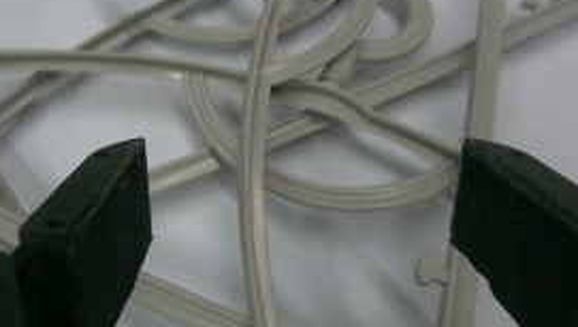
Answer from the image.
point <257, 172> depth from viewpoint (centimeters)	17.8
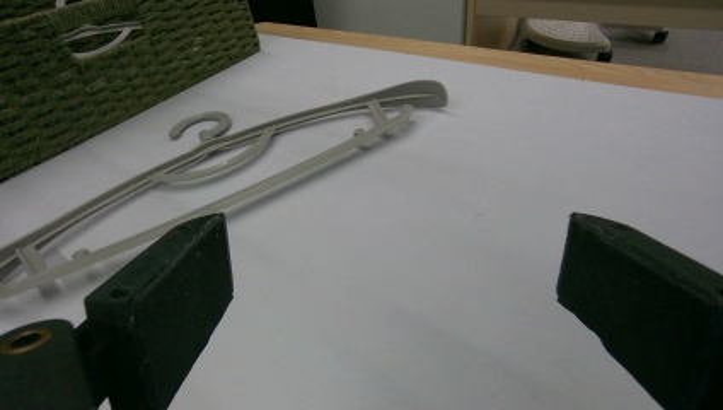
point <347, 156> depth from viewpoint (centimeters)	32.1
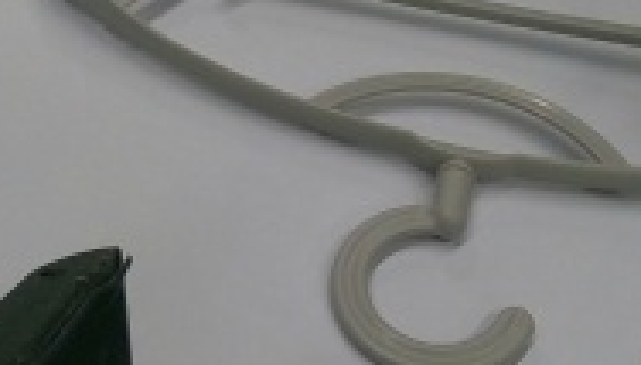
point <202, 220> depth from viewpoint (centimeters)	24.8
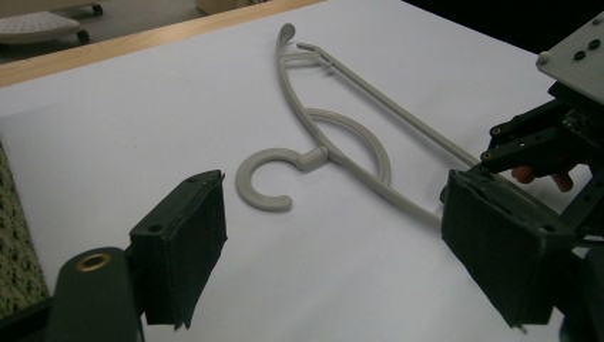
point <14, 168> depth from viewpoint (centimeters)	24.7
